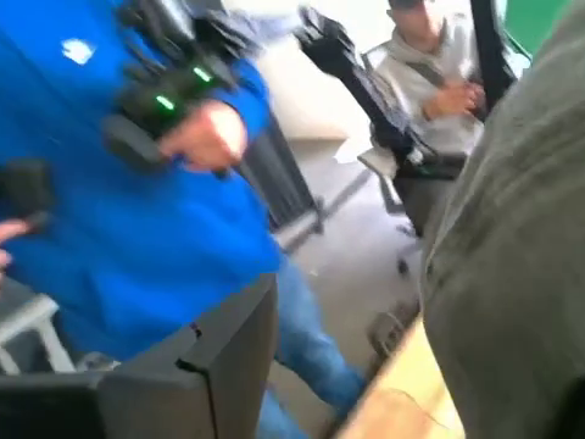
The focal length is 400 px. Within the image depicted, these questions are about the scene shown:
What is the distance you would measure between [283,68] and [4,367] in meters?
2.822

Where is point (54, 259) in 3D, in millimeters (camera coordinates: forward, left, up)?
(657, 381, -64)

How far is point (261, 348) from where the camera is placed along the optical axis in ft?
0.284

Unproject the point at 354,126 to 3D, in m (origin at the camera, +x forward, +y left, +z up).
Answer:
(3.485, -0.557, 0.836)

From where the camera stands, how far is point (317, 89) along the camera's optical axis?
340.2 centimetres

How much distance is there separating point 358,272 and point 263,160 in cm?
90.6

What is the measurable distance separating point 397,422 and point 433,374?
0.082 meters

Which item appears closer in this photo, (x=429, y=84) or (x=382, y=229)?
(x=429, y=84)

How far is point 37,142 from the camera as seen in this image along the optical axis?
0.609 meters

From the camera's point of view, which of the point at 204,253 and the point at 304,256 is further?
the point at 304,256

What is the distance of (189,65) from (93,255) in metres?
0.354

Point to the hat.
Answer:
[408,3]

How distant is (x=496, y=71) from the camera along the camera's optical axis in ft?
2.092

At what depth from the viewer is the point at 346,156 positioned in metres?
3.297

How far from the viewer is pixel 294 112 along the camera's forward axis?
11.978ft

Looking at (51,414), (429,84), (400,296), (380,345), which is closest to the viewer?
(51,414)

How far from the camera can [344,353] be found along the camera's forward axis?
166.7 cm

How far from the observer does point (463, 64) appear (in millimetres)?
1430
